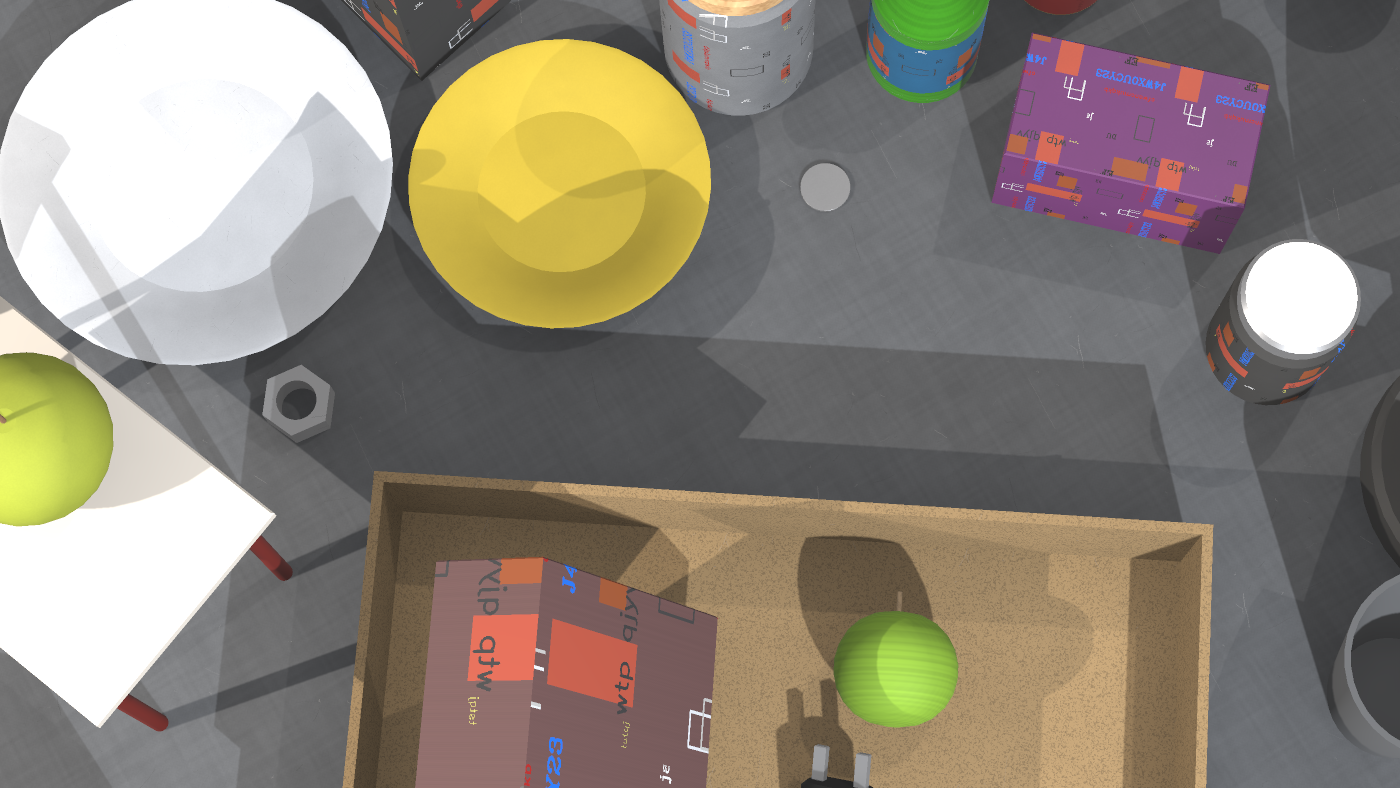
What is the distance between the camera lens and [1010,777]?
54.02 inches

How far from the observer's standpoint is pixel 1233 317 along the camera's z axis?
1343 mm

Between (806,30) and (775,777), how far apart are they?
1.211ft

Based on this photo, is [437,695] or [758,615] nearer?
[437,695]

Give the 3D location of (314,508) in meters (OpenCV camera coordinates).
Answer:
(-0.195, 0.058, 1.415)

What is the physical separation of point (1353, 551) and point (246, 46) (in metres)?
0.623

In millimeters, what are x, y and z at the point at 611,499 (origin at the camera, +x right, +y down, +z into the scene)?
(-42, 51, 1344)

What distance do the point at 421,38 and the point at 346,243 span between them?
0.364ft

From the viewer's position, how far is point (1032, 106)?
4.508 feet

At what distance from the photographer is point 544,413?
4.673 feet

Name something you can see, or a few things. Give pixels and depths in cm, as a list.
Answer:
- coin (825, 187): 144.7 cm
- jar (1283, 321): 132.2 cm

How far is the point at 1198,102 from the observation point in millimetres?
1373

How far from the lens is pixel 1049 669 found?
1.384 meters

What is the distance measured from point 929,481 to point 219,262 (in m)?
0.381

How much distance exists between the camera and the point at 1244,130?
1.369 meters

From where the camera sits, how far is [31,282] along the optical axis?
1.424 meters

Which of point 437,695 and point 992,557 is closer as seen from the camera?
point 437,695
